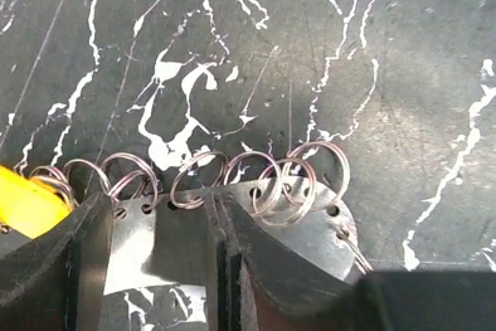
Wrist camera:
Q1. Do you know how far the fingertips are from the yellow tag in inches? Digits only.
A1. 2.4

